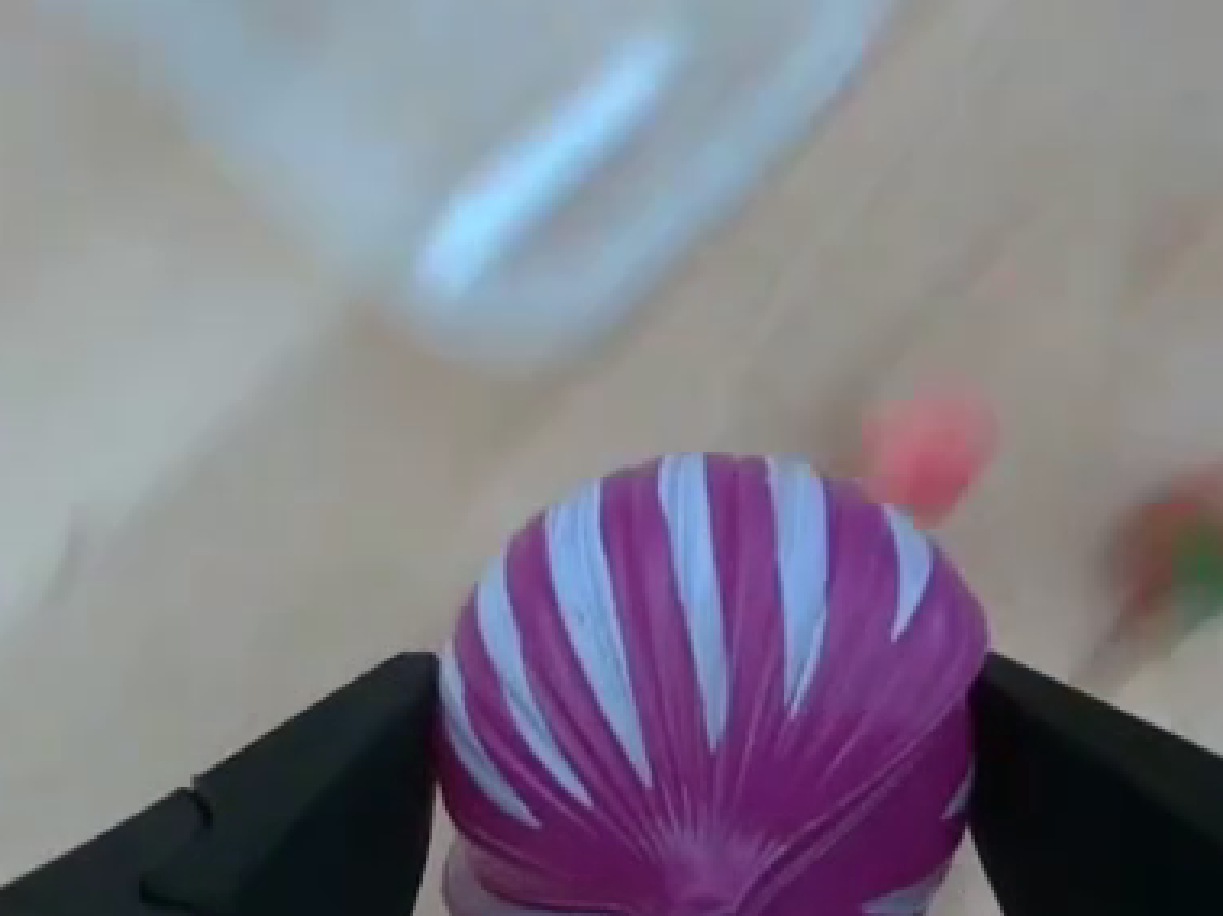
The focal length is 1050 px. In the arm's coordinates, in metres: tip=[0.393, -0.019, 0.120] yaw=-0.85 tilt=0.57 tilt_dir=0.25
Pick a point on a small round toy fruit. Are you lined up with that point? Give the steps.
Small round toy fruit: pixel (708, 740)
Going straight down, the gripper lands at: (708, 707)
Gap right in the picture ~ -0.008 m
Gap up in the picture ~ -0.003 m
Picture right, in the arm's axes = (cos(yaw), sin(yaw)) = (cos(-0.85), sin(-0.85)) = (0.660, -0.751)
Picture up, in the arm's axes = (-sin(yaw), cos(yaw)) = (0.751, 0.660)
Move = gap right * picture right + gap up * picture up = -0.008 * (0.660, -0.751) + (-0.003) * (0.751, 0.660) = (-0.008, 0.004) m
New position = tip + move = (0.393, -0.019) + (-0.008, 0.004) = (0.385, -0.015) m
Length of the move = sqrt((-0.008)**2 + 0.004**2) = 0.009 m
Lined up (within 0.02 m)? 0.009 < 0.02, so yes
